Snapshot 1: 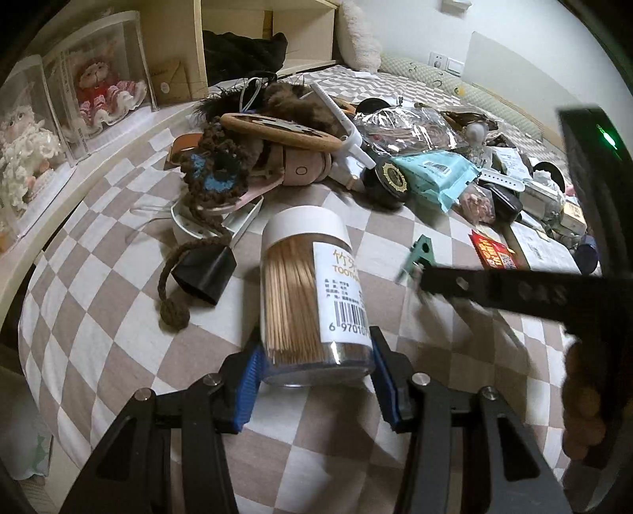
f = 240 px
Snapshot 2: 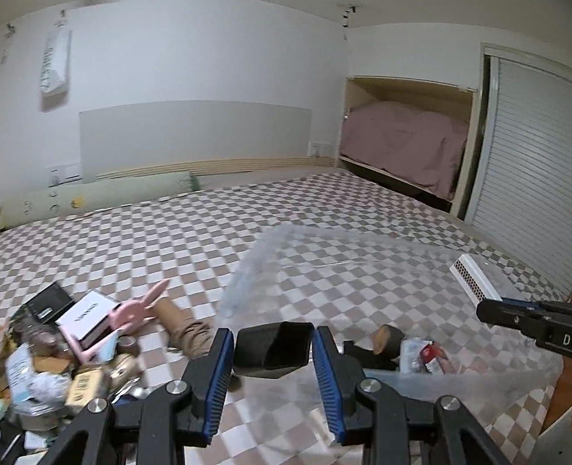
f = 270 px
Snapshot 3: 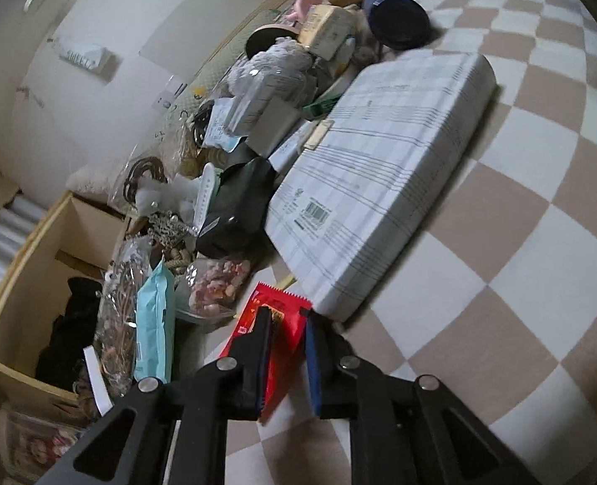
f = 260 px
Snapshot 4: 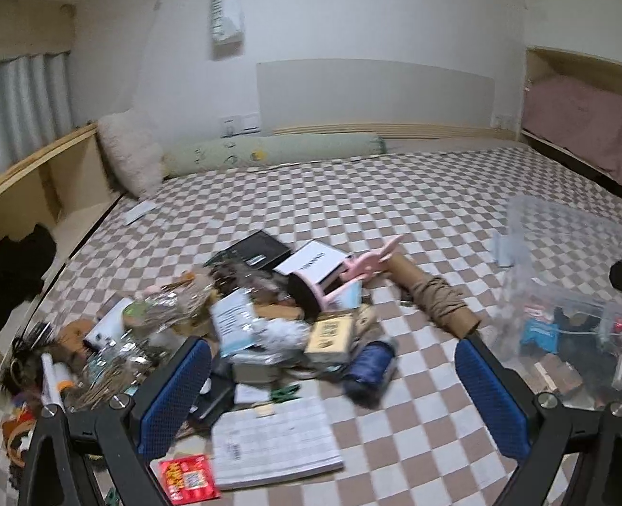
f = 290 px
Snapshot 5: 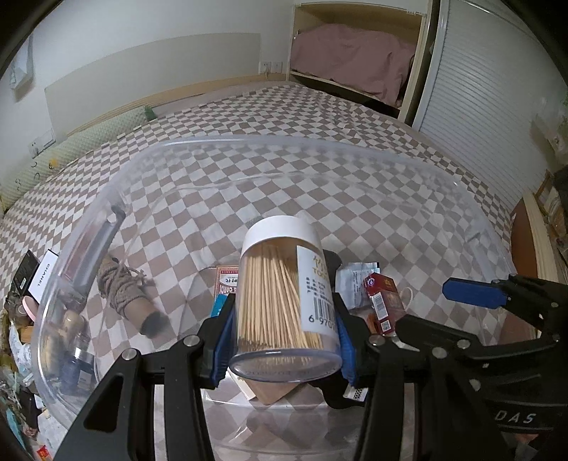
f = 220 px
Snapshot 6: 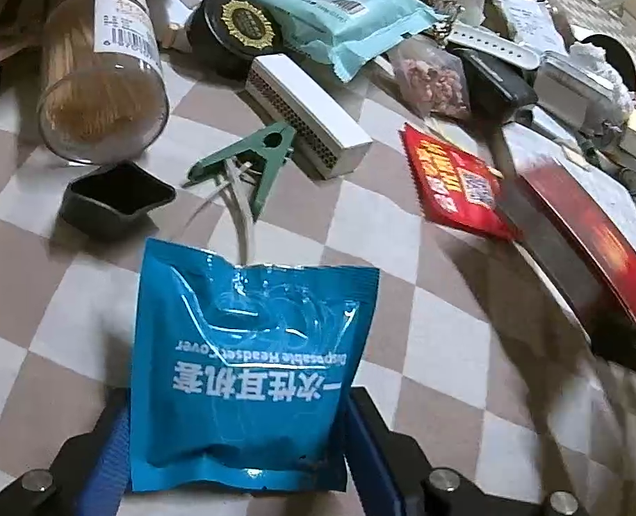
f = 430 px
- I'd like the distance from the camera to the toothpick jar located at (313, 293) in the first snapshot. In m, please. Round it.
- 0.09 meters
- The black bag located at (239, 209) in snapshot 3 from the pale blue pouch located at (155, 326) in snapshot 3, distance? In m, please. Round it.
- 0.10 meters
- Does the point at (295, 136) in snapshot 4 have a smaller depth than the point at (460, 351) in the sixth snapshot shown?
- No
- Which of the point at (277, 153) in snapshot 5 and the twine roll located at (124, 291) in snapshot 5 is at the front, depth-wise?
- The point at (277, 153) in snapshot 5
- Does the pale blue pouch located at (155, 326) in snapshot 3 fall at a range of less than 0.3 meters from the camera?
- Yes
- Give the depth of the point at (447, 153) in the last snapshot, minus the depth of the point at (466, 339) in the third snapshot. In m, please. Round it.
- 0.16 meters
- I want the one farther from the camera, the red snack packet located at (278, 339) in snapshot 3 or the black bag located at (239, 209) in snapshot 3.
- The black bag
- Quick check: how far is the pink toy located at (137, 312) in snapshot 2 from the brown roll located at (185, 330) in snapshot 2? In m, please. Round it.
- 0.10 meters
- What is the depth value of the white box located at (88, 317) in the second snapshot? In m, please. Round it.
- 0.37 meters
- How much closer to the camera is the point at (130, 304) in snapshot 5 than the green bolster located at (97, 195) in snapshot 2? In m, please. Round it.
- 0.64 meters
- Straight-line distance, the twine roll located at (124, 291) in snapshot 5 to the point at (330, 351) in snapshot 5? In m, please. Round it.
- 0.30 meters
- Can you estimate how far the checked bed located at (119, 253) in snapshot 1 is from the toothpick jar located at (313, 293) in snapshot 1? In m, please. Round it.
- 0.16 meters
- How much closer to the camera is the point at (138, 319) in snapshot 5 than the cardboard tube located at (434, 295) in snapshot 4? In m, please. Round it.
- 0.20 meters
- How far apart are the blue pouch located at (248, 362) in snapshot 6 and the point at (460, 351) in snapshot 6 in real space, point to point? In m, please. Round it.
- 0.09 meters
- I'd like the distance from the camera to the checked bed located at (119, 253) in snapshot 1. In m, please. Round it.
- 0.14 meters
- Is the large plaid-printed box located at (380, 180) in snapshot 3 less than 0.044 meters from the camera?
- No
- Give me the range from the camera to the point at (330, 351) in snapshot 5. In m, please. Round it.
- 0.08 meters
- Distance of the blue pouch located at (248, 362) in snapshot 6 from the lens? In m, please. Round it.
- 0.10 meters
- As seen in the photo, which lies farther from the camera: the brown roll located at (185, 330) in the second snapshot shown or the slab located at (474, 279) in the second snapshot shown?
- The brown roll
